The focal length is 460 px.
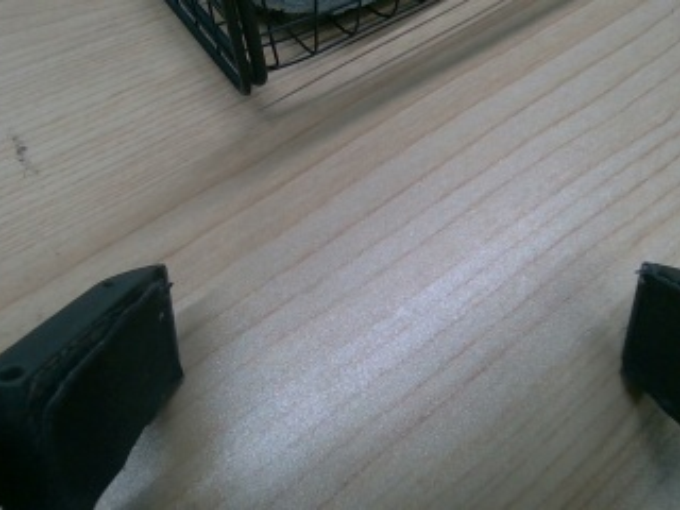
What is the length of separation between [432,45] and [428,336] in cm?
9.0

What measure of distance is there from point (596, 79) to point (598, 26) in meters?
0.024

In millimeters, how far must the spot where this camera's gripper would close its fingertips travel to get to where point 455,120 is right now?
48

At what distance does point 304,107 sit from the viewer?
4.98 inches

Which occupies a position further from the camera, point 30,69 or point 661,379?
point 30,69

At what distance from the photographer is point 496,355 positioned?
95mm

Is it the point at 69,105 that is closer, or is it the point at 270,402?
the point at 270,402

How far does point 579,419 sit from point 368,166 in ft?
0.240

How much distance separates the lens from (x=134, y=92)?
131mm

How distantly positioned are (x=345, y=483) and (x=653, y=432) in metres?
0.060

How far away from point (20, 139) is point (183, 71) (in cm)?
4.7

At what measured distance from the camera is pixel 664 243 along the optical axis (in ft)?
0.347

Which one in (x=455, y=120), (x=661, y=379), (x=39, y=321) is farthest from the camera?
(x=455, y=120)

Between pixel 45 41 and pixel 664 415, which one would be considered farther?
pixel 45 41

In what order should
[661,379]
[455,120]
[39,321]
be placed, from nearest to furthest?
[661,379] → [39,321] → [455,120]

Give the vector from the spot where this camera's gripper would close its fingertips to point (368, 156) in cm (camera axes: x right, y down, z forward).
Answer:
(-0.5, -3.2, 0.6)

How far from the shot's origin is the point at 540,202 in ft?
0.365

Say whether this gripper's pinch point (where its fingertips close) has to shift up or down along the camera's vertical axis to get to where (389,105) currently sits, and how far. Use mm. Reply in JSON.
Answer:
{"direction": "up", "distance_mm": 48}

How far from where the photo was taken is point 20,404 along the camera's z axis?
51mm

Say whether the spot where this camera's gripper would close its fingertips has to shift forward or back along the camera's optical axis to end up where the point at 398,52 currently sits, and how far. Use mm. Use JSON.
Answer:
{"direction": "forward", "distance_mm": 23}

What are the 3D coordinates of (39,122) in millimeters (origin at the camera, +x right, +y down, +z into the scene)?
(-82, -36, 126)

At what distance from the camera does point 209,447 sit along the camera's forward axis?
3.47 inches

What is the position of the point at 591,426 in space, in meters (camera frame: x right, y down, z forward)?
(0.049, 0.033, 0.088)

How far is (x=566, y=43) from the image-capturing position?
136 mm

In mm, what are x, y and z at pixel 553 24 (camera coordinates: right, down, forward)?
(66, -72, 140)

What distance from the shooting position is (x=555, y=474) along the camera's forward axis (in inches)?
3.33
